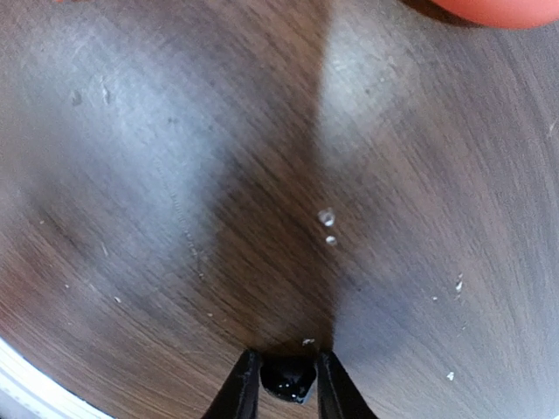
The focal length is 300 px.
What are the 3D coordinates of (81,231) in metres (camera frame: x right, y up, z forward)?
(-0.056, -0.007, 0.069)

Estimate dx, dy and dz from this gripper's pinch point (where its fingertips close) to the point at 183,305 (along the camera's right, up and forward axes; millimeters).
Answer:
(-31, 26, -12)

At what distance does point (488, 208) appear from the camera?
0.066m

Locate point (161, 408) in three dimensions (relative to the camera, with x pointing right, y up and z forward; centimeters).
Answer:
(-6.2, -10.2, 11.7)

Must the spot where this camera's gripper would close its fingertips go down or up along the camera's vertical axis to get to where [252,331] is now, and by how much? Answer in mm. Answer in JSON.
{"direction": "up", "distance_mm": 17}

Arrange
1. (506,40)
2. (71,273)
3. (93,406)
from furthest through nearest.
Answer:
(93,406) > (71,273) > (506,40)

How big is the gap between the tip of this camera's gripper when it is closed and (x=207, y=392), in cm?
4.3

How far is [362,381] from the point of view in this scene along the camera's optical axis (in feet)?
0.329

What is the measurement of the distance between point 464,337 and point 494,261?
3.7 centimetres

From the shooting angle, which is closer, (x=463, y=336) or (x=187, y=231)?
(x=187, y=231)

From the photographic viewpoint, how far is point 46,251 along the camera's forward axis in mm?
73

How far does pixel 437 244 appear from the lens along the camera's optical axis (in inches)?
2.77

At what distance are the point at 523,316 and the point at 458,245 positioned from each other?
6.5 centimetres

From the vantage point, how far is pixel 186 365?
95 millimetres

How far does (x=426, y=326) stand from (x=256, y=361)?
2.27 inches

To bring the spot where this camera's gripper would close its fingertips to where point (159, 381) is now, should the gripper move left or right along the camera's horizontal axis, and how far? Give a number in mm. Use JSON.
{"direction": "left", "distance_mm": 54}

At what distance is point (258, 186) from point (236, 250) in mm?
18

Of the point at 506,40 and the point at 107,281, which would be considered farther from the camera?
the point at 107,281

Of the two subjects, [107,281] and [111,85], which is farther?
[107,281]

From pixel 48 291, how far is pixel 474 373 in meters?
0.186

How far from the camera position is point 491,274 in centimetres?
7.6

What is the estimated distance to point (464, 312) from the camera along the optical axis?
84 millimetres

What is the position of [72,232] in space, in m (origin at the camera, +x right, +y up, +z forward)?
(-0.060, -0.007, 0.069)

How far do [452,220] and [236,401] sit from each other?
7.2 cm

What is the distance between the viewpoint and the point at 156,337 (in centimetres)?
8.8

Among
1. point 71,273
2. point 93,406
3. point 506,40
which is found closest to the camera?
point 506,40

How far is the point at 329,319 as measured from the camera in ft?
0.269
